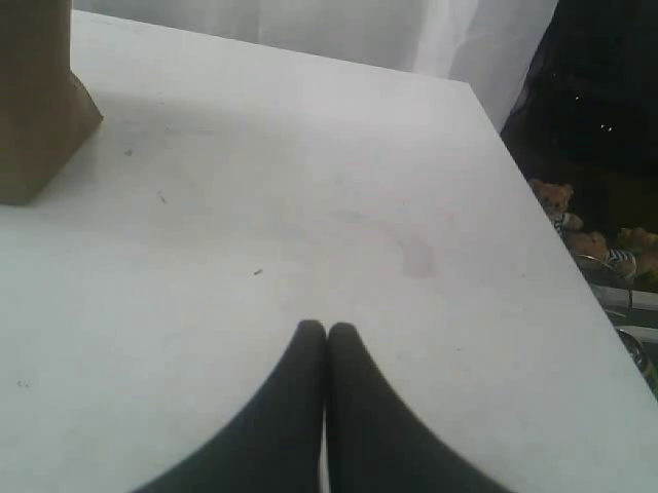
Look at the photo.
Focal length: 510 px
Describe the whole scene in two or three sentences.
A worn white table fills most of the view, marked with a few dark specks and a faint reddish smudge. A brown object stands at its upper left corner, and the dark, pointed tips of the gripper reach in from the bottom. A pale, translucent-looking backdrop hangs behind the table, and brown teddy-bear-like shapes can be seen in the dark area to the right.

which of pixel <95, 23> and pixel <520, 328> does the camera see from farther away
Pixel <95, 23>.

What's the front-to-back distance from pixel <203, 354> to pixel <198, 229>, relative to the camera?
Roughly 3.2 inches.

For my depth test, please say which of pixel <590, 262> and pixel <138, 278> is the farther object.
Pixel <590, 262>.

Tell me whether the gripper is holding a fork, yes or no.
No, there is no fork.

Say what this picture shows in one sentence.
A mostly bare white tabletop with a few dark marks, seen past the dark gripper tips at the bottom, with a brown object at the upper left and teddy-bear-like toys beyond the right edge.

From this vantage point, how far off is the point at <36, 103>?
Roughly 13.3 inches.

